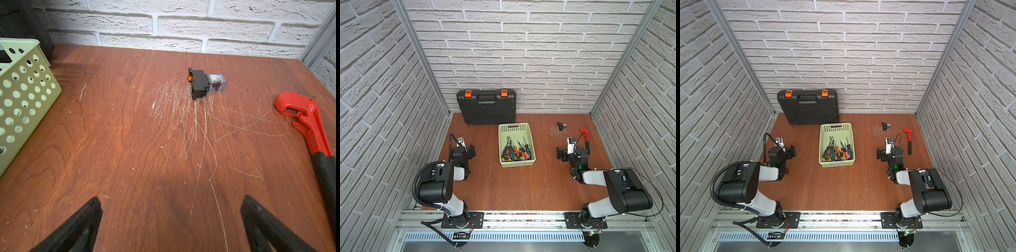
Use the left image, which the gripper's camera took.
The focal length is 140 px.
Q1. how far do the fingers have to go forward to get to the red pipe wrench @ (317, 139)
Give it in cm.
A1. 10.3 cm

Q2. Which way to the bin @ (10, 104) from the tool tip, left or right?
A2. left

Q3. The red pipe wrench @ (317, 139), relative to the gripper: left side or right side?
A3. right

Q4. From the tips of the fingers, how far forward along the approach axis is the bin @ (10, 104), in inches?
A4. 4.4 in

